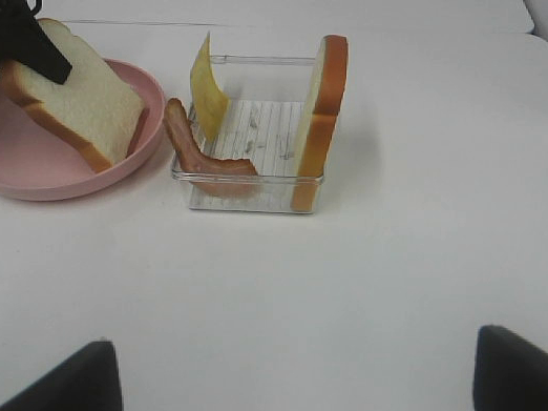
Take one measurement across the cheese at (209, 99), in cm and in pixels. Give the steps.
Actual span ~ 8.5 cm
Edge pixels: (199, 49), (217, 134)
Apparent span = sqrt((217 - 199)**2 + (134 - 49)**2) = 87 px
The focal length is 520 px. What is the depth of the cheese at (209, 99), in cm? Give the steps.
Distance = focal length * actual span / apparent span = 520 * 8.5 / 87 = 50.8 cm
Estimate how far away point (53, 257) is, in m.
0.447
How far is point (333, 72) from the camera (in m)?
0.382
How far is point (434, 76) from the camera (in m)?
0.615
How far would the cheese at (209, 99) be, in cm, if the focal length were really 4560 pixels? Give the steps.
Distance = focal length * actual span / apparent span = 4560 * 8.5 / 87 = 445.5 cm
